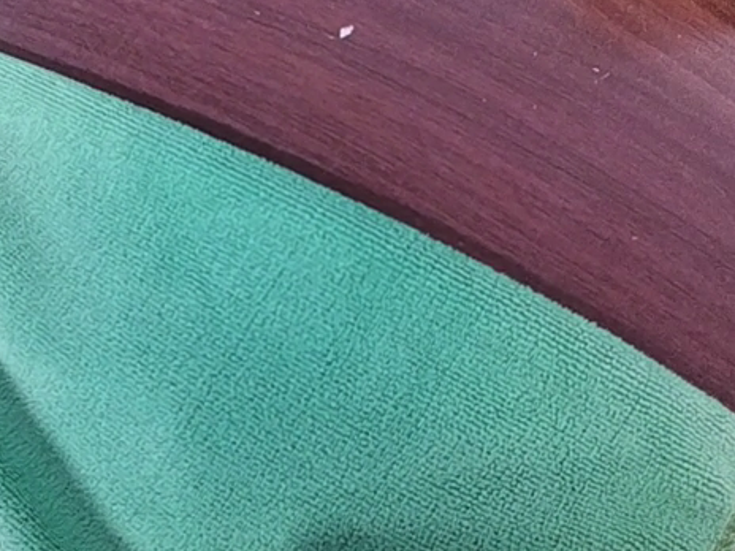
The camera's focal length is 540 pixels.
[request] I need to know which of the surface at (168, 40) and the surface at (678, 442) is farther from the camera.
[reply] the surface at (168, 40)
[request] how far the surface at (666, 303) from the surface at (222, 323)
No need to be exact.
[reply] 0.11 m
[request] How far into the scene is the surface at (222, 323), counting from the camera? No need to be exact.
[reply] 0.11 m
[request] How far would I have to move to get from the surface at (572, 315) to the surface at (168, 40) in a straight line? No need to be exact.
[reply] 0.13 m
